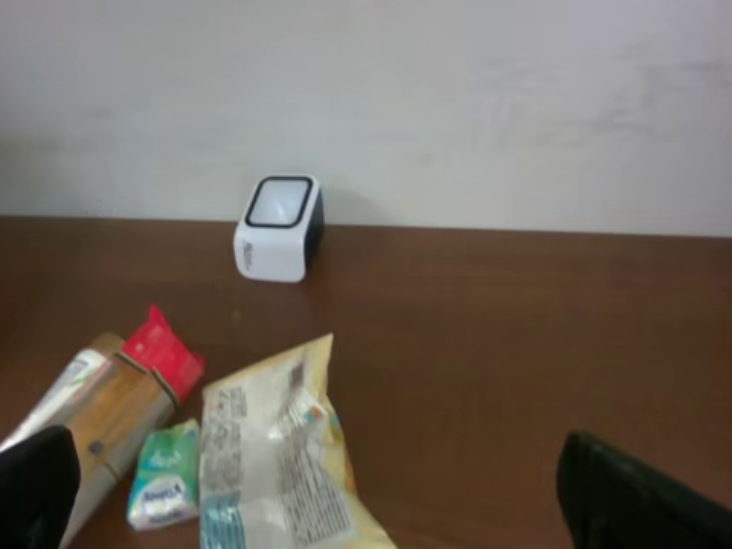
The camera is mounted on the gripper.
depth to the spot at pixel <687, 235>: 62 cm
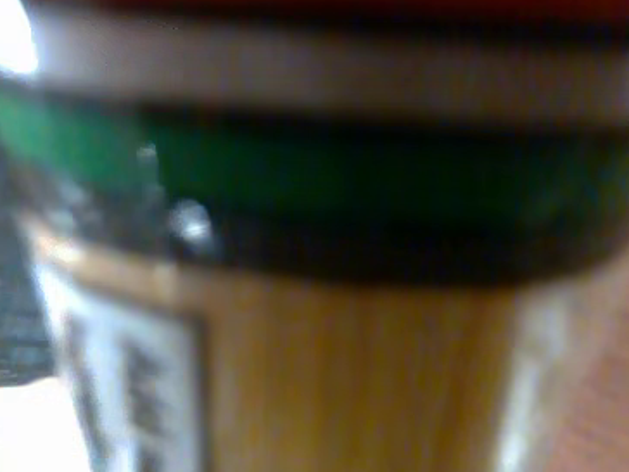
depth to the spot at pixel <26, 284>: 63 cm
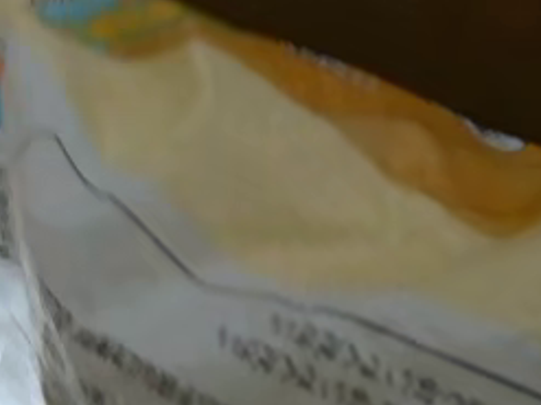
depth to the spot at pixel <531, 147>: 10 cm
